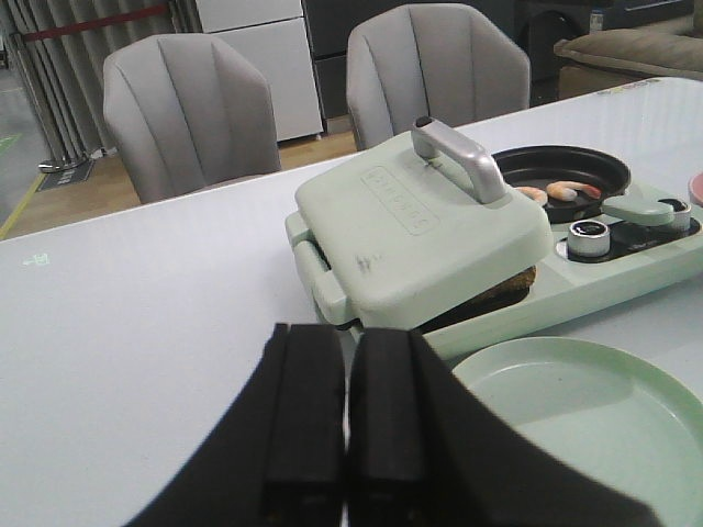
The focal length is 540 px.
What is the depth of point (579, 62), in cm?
178.3
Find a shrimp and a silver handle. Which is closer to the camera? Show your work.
Shrimp: at (562, 191), depth ≈ 56.8 cm
Silver handle: at (433, 136), depth ≈ 48.3 cm
Compare the depths: 48.3 < 56.8
Answer: silver handle
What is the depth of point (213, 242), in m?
0.727
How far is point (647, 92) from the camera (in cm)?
100.7
